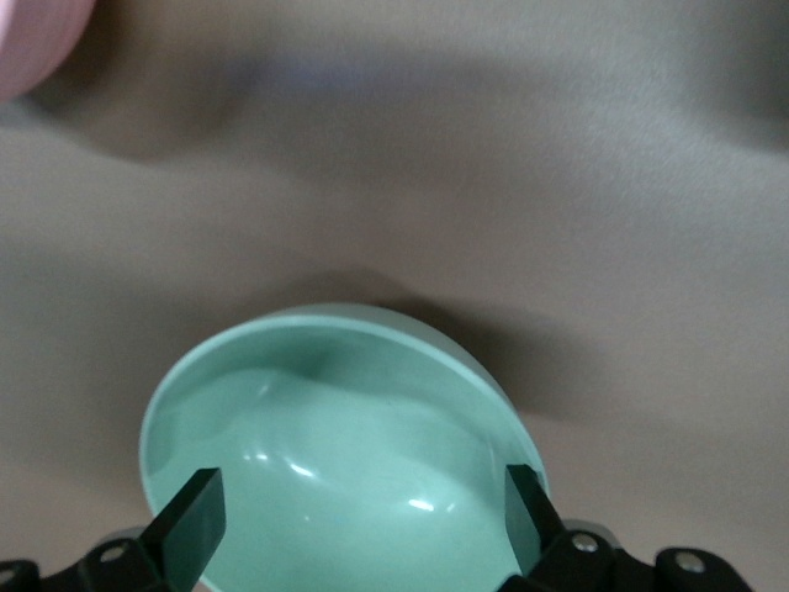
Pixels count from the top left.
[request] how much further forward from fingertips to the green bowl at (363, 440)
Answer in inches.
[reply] I'd say 1.5 inches.
